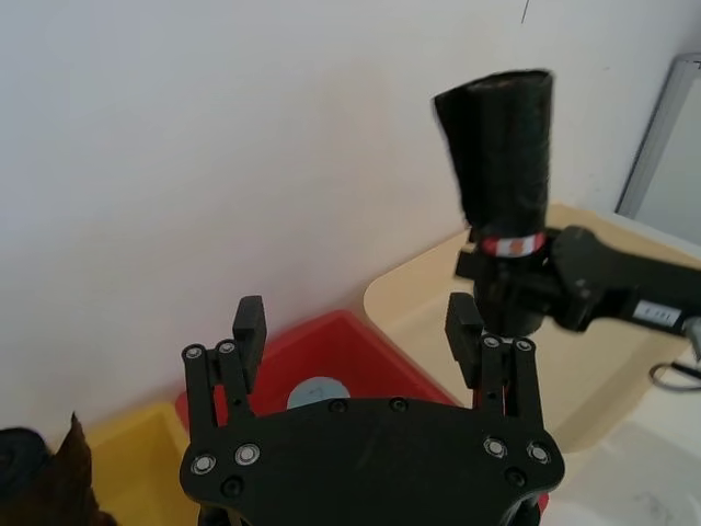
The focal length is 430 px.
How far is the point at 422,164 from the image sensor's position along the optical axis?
0.472 m

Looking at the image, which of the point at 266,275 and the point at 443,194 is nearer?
the point at 266,275

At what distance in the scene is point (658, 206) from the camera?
775 mm

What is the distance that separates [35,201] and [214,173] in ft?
0.371

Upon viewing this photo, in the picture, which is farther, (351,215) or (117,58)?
(351,215)

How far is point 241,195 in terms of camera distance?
345 mm

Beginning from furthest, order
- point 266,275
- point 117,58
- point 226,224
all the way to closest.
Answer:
point 266,275, point 226,224, point 117,58

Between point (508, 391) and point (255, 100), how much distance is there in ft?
0.883

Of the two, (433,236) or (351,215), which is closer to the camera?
(351,215)

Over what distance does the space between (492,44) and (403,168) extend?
0.154 metres

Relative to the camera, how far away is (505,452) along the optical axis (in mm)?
100

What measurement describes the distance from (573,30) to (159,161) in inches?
19.52

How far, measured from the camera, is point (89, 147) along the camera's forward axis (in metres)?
0.261

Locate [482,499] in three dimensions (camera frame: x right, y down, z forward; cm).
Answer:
(2.8, 4.9, 8.9)

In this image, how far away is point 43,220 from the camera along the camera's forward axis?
262 mm

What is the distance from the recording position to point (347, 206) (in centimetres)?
42.8

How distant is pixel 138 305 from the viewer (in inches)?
12.92

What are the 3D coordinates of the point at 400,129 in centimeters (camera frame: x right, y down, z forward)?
(5.0, -13.3, 42.6)

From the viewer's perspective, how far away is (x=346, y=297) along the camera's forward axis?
19.17 inches

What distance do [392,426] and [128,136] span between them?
25.6cm

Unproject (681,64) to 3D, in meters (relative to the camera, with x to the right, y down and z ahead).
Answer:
(0.537, -0.324, 0.690)

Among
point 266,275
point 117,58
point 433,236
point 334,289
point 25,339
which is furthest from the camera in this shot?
point 433,236

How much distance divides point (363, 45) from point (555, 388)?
391mm
